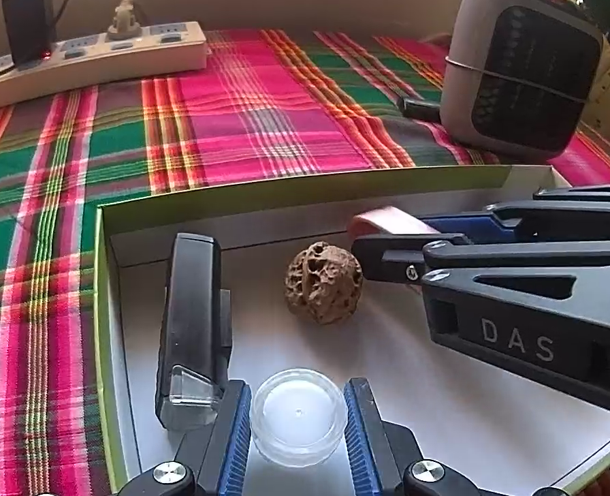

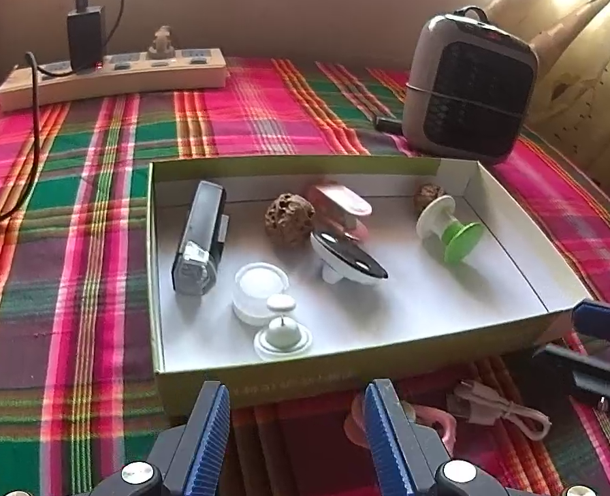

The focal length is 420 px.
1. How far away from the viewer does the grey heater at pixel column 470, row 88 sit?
32.7 centimetres
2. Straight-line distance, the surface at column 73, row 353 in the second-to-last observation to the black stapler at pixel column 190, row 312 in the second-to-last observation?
5.7 centimetres
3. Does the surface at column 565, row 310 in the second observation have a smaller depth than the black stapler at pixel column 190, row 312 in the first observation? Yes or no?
no
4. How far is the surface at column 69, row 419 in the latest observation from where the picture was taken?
14.8 centimetres
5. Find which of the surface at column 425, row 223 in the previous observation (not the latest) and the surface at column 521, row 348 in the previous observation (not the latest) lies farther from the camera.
the surface at column 425, row 223 in the previous observation (not the latest)
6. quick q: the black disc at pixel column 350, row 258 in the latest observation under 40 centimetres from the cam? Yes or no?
yes
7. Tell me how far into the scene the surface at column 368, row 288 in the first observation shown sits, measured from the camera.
17.6 centimetres
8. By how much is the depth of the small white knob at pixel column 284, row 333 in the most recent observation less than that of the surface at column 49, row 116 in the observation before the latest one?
8.4 centimetres
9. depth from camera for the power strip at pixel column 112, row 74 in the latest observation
37.6 centimetres
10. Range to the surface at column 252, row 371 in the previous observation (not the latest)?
14.2 centimetres
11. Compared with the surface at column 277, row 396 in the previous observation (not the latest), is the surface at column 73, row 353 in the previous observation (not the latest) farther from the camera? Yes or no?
yes
